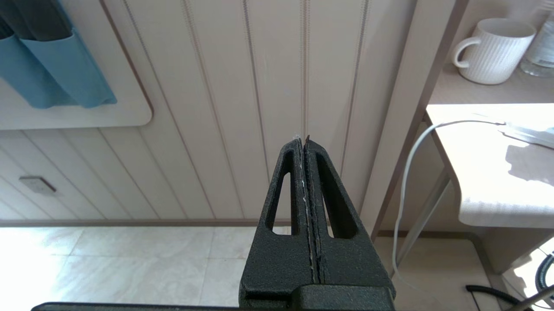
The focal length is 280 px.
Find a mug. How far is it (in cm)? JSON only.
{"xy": [497, 46], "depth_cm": 48.5}
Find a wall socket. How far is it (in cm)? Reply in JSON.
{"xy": [33, 182], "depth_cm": 97.2}
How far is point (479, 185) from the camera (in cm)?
38.9
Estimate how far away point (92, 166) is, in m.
0.90
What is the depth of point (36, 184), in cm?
98.0
